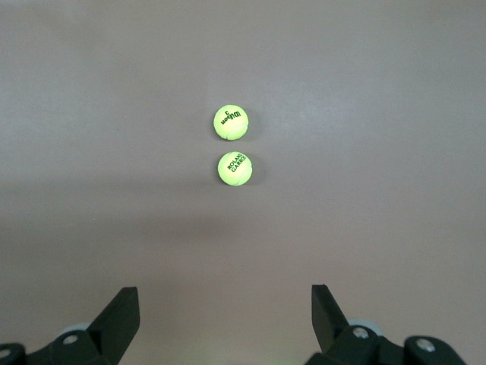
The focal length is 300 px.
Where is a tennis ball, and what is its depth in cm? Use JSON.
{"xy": [235, 169], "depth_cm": 57.1}
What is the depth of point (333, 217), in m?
0.643
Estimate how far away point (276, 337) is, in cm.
69.1
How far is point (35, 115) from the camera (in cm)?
62.1
